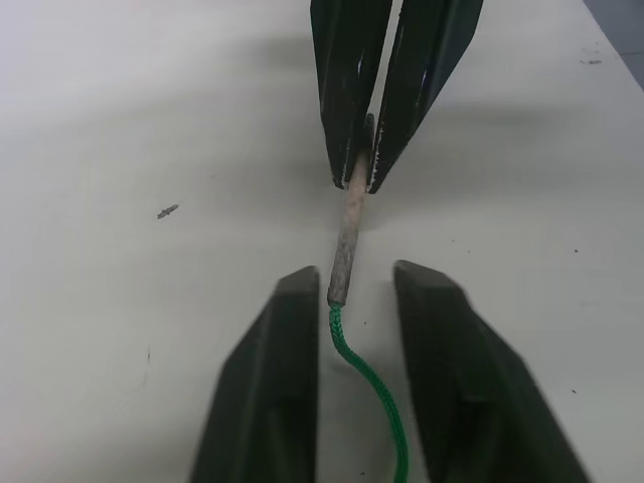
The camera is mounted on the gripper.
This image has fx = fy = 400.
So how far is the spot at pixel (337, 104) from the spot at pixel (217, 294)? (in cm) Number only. 6.0
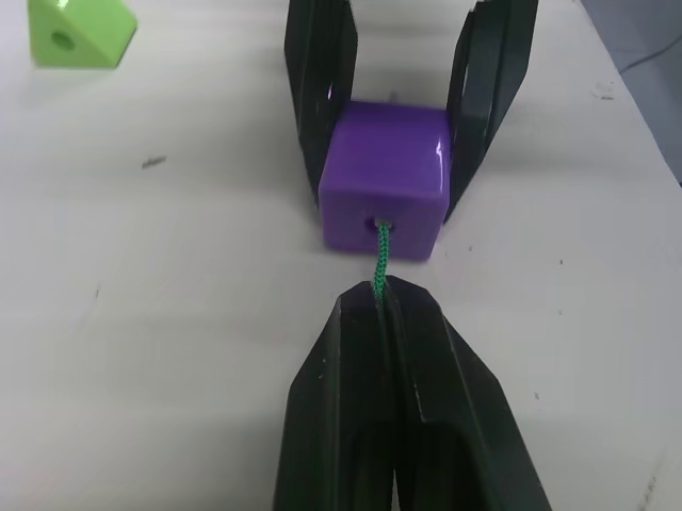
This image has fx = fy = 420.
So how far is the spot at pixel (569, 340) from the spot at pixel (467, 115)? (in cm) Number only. 5.8
